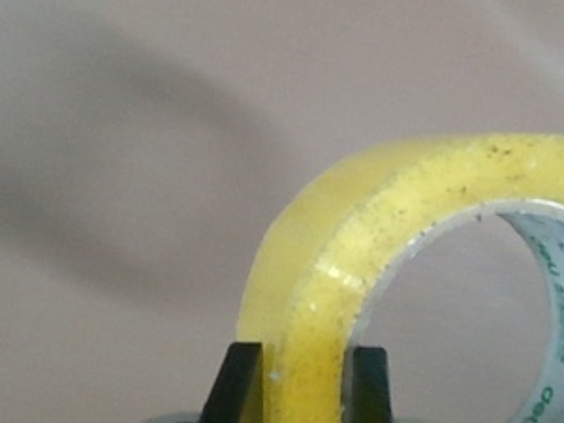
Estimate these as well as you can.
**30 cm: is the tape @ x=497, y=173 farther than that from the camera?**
No

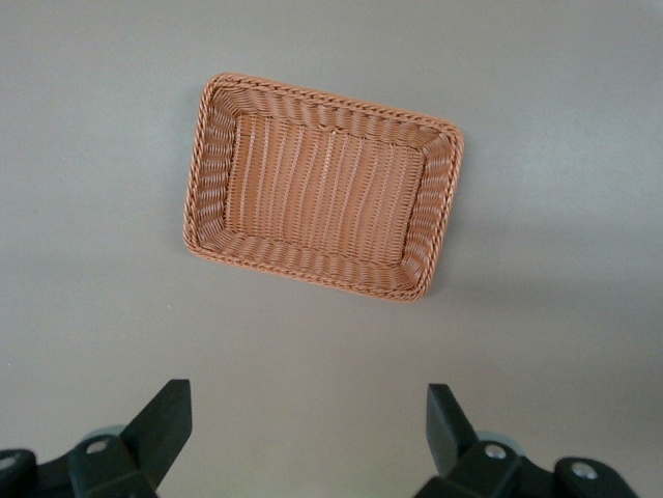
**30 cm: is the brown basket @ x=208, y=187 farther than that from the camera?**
Yes

